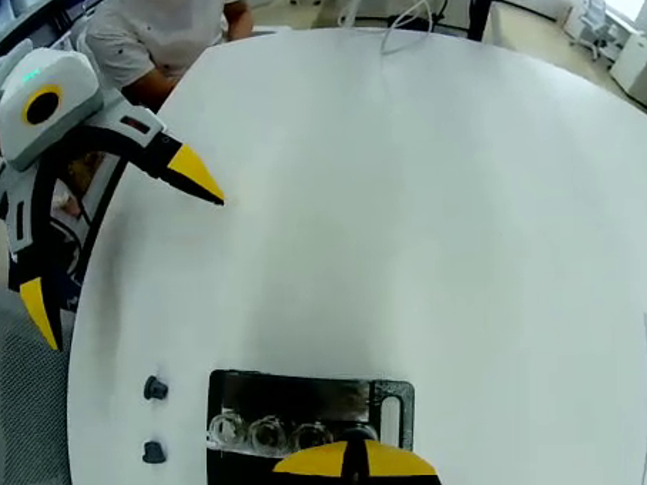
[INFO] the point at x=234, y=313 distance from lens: 8.3 inches
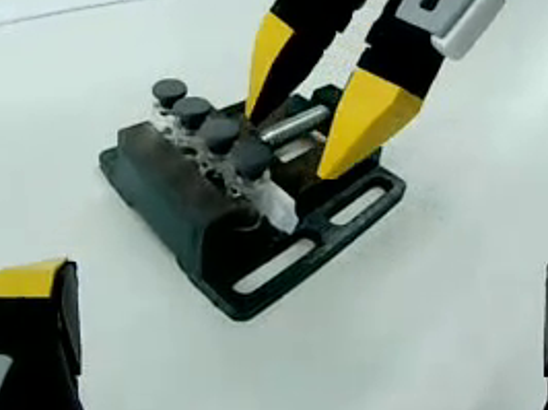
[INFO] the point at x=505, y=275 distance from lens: 9.7 inches
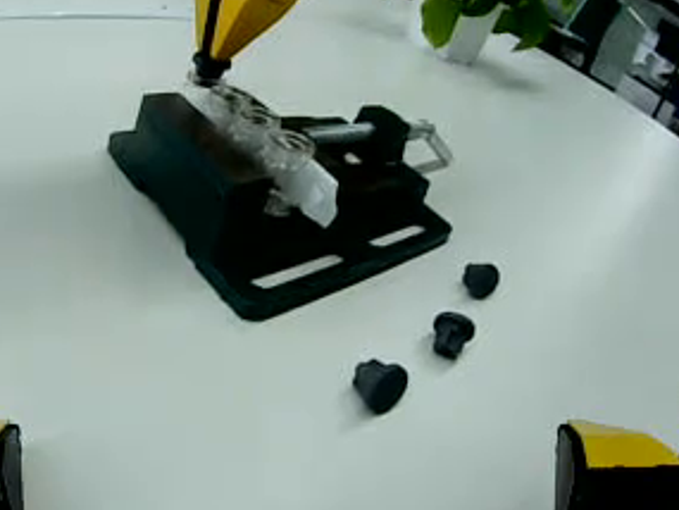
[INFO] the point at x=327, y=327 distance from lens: 8.1 inches
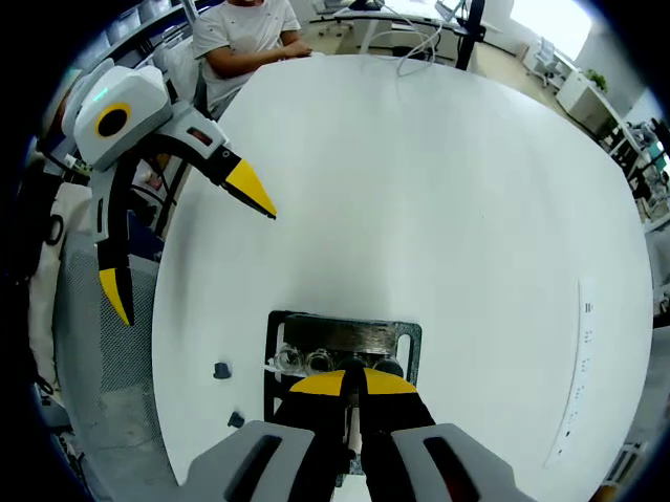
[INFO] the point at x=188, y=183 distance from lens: 10.6 inches
